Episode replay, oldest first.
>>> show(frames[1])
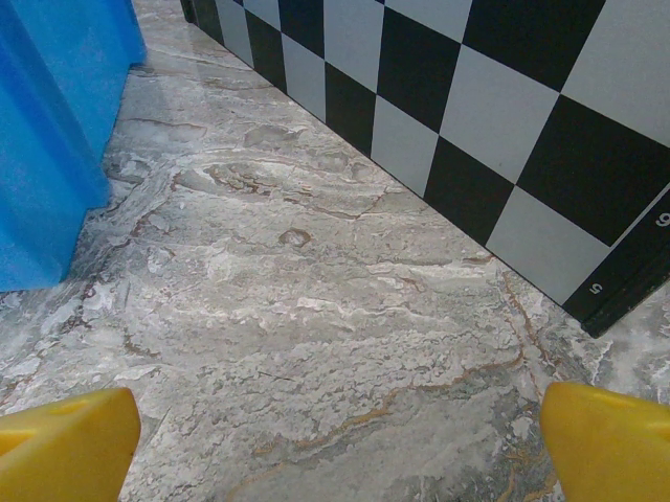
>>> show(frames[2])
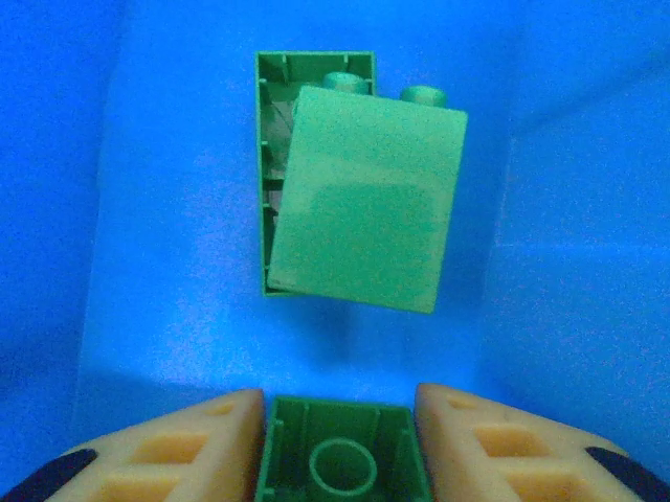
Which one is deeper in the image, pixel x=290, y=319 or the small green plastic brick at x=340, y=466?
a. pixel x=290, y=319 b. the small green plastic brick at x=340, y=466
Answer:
a.
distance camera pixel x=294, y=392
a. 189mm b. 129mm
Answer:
b.
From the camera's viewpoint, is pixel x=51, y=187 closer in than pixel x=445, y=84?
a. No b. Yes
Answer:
b.
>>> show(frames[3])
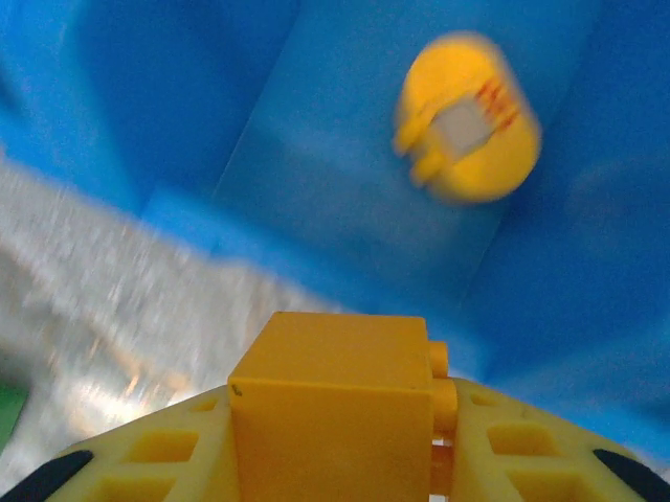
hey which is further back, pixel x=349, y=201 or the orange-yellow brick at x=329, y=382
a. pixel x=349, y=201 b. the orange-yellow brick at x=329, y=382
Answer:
a.
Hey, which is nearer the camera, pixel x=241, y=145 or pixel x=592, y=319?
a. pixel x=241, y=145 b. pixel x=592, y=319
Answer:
b.
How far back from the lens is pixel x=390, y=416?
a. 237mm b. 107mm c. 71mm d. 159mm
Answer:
c.
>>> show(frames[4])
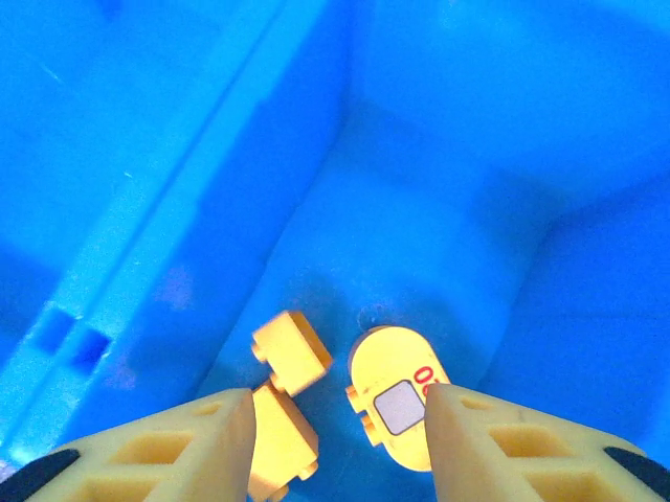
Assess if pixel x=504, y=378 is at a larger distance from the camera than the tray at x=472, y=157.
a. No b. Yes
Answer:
a.
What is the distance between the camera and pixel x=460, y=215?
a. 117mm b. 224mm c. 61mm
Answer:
b.
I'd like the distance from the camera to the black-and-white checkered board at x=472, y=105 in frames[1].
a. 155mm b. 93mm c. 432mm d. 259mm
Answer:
a.
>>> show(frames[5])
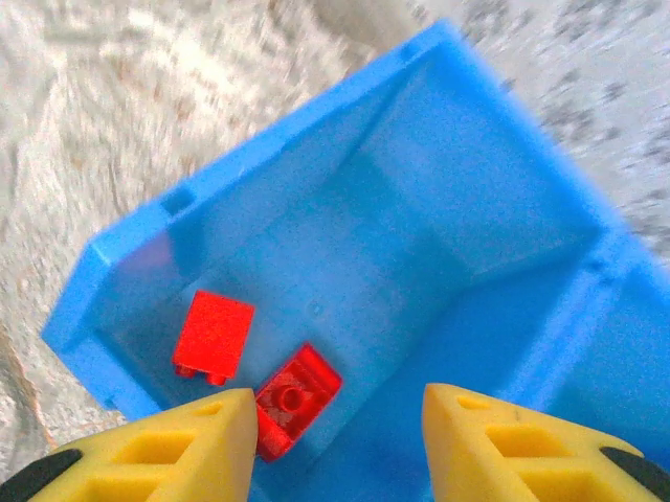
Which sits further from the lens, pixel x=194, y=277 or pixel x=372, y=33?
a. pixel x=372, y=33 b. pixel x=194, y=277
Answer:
a.
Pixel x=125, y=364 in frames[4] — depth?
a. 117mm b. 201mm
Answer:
a.
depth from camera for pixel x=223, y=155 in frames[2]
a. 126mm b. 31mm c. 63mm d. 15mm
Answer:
a.
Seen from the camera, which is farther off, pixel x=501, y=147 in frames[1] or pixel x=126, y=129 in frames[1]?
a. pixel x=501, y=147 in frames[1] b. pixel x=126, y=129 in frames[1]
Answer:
b.
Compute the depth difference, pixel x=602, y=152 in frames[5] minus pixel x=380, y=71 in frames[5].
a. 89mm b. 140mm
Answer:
b.
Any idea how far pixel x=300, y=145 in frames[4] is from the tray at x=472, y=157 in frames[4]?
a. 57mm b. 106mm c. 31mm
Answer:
b.
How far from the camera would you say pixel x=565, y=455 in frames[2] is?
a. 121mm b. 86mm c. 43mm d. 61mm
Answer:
d.
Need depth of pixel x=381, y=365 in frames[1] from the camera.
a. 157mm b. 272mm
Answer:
a.
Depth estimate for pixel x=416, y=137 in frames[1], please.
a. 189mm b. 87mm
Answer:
a.
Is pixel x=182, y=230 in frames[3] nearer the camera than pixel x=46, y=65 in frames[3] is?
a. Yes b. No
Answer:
b.
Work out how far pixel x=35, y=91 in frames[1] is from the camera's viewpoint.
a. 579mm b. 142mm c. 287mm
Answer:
b.
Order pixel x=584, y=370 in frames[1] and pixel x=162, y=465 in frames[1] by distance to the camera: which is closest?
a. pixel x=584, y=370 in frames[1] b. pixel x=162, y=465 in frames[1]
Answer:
b.
